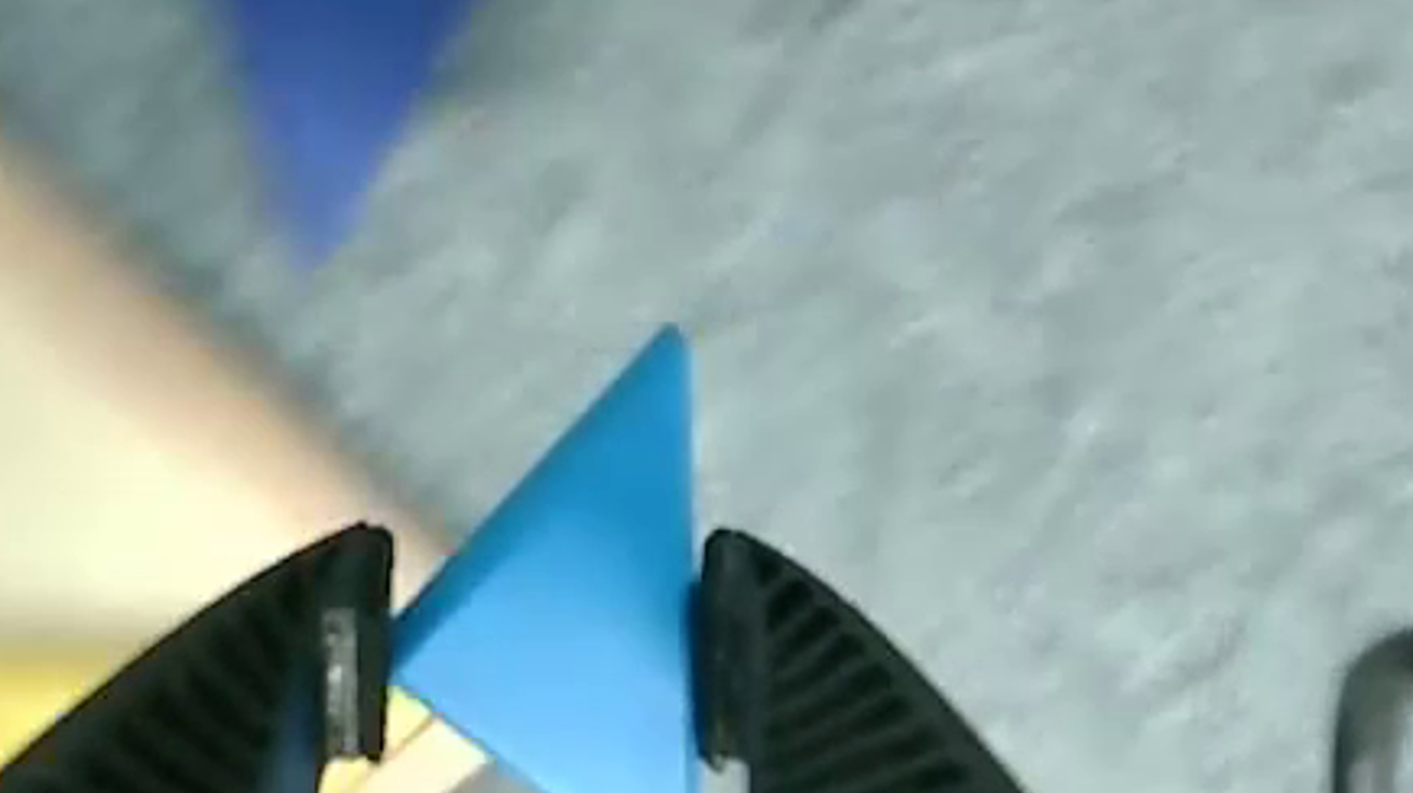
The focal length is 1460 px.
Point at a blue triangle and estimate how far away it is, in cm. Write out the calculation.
Location: (547, 638)
Endpoints: (400, 619), (686, 614)
Apparent size = sqrt((686 - 400)**2 + (619 - 614)**2) = 286 px
Physical size ~ 2.2 cm
Depth = focal length * physical size / apparent size = 1460 * 2.2 / 286 = 11.2 cm
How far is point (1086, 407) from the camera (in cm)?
18.9
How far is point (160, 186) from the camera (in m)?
0.18
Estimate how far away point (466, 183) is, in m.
0.18
